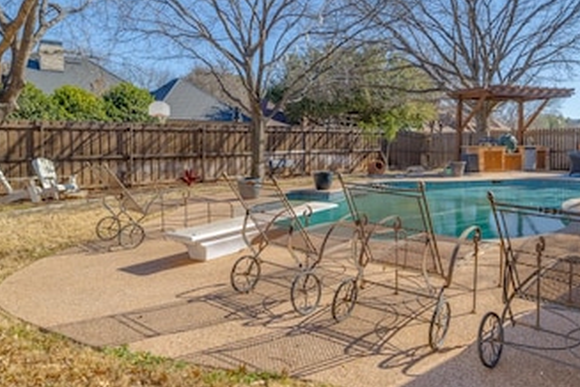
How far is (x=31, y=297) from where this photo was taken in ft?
16.6

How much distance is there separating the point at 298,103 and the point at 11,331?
1676 cm

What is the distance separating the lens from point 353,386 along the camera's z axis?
308cm

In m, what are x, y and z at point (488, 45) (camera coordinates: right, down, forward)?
(7.73, -5.76, 18.84)

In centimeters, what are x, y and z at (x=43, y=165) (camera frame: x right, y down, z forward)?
(-510, -62, 1111)

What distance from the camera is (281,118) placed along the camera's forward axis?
77.4ft

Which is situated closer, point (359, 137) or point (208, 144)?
point (208, 144)

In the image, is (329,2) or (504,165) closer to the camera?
(329,2)

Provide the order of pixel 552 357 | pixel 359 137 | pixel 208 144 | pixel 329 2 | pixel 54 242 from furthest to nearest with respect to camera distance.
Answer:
1. pixel 359 137
2. pixel 208 144
3. pixel 329 2
4. pixel 54 242
5. pixel 552 357

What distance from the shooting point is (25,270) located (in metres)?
6.01

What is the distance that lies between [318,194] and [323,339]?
790 centimetres

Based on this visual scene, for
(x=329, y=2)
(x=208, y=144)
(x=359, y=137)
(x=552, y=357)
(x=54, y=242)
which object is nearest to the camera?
(x=552, y=357)

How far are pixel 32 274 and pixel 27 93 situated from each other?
10.6 m

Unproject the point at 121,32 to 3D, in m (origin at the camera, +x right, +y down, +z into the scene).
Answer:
(-3.97, -3.86, 12.27)

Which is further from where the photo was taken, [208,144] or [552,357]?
[208,144]

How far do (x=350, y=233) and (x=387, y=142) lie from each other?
52.8 ft

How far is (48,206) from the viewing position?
992 cm

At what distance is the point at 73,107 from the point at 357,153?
9666mm

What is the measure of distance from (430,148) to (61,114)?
13.7 metres

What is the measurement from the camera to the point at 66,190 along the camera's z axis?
36.8 feet

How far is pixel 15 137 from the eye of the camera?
12.2 meters

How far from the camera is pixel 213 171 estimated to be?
15552 mm

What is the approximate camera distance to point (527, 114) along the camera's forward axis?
36.2m
